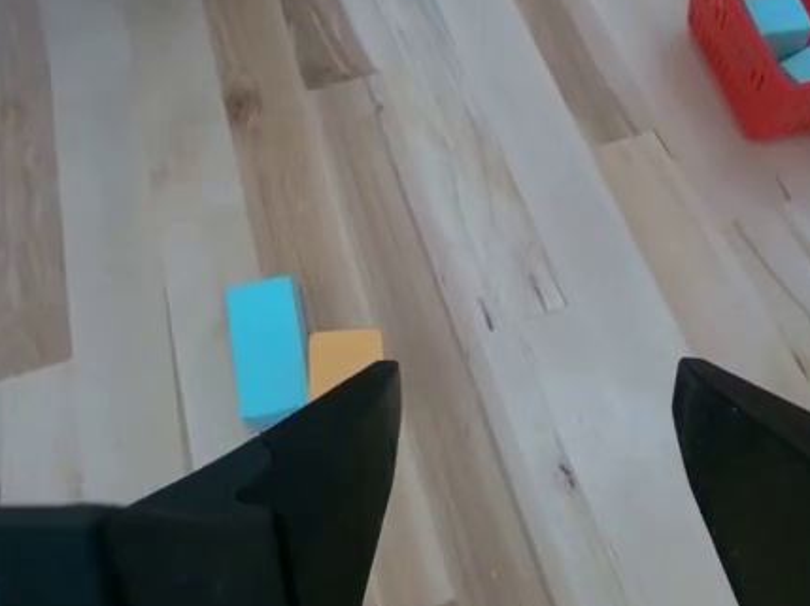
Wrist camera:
Suppose the picture were reflected as in a mirror. Where would the orange block at pixel (342, 355) sit relative to the gripper, left or right?
Right.

Would the horizontal pixel coordinate of the centre be larger than that of the light-blue block at pixel (263, 348)?
Yes.

